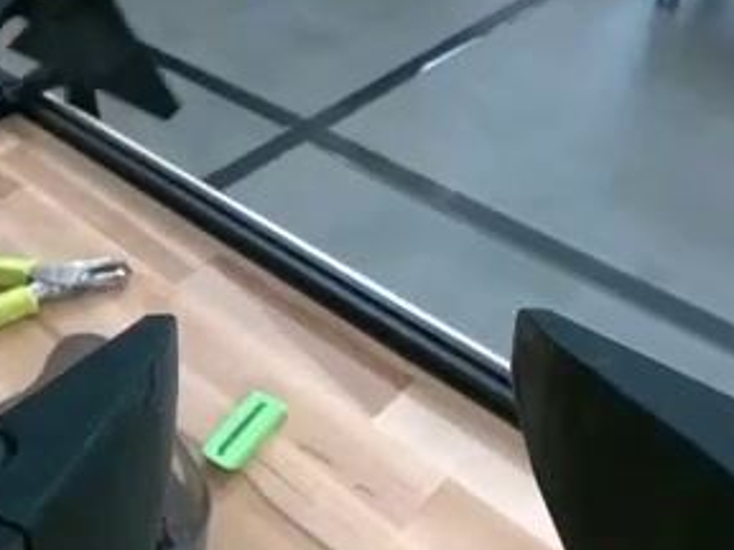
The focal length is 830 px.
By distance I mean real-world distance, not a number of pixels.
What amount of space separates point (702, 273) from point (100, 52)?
174.3 cm

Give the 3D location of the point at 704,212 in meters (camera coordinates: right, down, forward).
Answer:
(0.787, -0.151, 2.032)

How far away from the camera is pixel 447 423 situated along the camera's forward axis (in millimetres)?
492

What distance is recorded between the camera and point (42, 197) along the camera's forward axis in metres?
0.626

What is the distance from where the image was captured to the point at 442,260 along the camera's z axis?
1844 mm

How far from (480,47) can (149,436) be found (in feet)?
8.690

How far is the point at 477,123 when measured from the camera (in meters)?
2.274

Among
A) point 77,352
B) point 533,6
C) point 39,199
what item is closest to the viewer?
point 77,352

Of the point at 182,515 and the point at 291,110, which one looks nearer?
the point at 182,515

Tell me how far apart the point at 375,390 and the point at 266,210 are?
1.478 m

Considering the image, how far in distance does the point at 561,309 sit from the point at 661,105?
3.040 feet

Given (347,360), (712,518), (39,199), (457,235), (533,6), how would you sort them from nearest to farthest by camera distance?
1. (712,518)
2. (347,360)
3. (39,199)
4. (457,235)
5. (533,6)

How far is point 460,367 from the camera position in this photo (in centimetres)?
50.9

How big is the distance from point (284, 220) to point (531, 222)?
571 mm

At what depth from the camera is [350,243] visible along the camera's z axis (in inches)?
73.69

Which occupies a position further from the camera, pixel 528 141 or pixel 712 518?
pixel 528 141

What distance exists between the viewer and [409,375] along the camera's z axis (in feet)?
1.698

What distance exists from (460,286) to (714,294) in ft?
1.744

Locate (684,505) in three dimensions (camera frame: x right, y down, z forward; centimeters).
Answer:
(2.8, 2.0, 7.9)

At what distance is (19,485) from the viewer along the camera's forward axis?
6.2cm

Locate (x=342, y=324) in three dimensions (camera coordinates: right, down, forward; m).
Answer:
(-0.017, 0.031, 0.545)

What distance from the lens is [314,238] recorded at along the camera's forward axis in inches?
74.03

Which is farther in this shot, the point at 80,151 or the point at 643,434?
the point at 80,151
